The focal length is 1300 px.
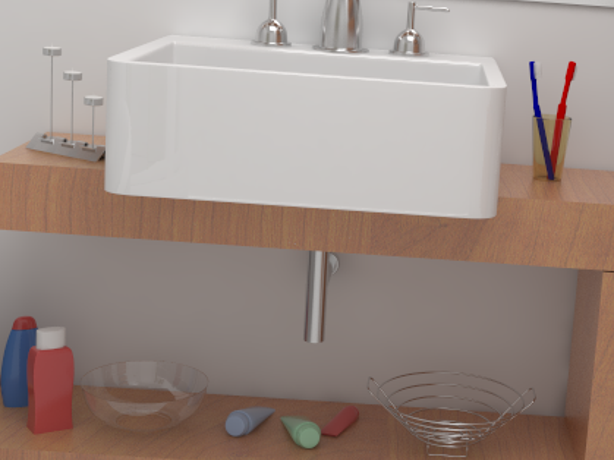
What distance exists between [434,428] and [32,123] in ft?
3.38

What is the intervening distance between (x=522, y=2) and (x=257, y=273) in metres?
0.79

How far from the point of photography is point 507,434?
2643mm

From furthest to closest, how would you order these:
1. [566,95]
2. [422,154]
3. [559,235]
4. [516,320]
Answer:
1. [516,320]
2. [566,95]
3. [559,235]
4. [422,154]

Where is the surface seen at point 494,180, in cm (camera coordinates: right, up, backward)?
(31, 8, -212)

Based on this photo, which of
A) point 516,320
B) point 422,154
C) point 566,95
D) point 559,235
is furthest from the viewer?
point 516,320

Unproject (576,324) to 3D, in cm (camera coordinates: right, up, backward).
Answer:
(55, -20, -264)

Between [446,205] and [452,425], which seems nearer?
[446,205]

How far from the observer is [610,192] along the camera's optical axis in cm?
239

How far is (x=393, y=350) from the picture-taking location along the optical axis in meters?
2.76

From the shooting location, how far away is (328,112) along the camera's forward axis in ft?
6.90

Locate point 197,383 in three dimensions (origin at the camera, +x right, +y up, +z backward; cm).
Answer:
(-22, -31, -269)

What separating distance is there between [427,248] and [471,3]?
22.0 inches

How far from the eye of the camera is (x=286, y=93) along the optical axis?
2105 millimetres

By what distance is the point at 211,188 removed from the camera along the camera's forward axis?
215cm

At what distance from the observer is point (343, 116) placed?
82.8 inches

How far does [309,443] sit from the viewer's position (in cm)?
253

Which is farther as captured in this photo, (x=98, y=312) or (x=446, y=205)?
(x=98, y=312)

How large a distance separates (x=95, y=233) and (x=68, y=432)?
0.44 m

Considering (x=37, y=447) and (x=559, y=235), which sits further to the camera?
(x=37, y=447)

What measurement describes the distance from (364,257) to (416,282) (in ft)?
0.40

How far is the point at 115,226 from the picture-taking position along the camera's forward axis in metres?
2.38

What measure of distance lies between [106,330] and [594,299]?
104 cm
